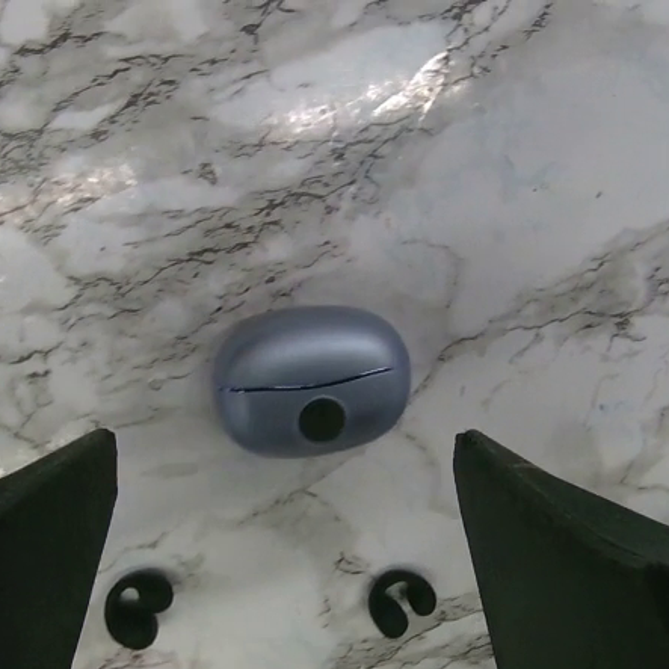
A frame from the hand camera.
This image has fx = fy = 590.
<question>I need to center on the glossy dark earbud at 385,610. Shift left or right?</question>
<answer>right</answer>
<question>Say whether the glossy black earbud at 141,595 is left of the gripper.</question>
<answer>Yep.</answer>
